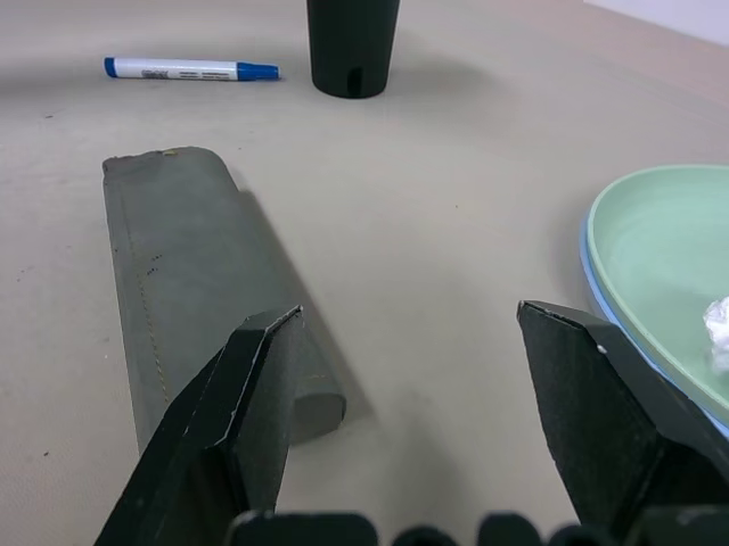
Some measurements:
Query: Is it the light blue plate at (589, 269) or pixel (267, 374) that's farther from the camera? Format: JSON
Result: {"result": "light blue plate at (589, 269)"}
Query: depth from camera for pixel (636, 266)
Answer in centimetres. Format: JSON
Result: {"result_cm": 18.7}
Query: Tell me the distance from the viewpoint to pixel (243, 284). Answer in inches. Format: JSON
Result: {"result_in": 5.5}
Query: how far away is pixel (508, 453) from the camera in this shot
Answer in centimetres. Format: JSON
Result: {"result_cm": 12.2}
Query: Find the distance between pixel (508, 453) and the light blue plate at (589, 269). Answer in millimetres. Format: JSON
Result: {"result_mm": 73}
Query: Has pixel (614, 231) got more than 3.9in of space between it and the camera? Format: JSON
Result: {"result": true}
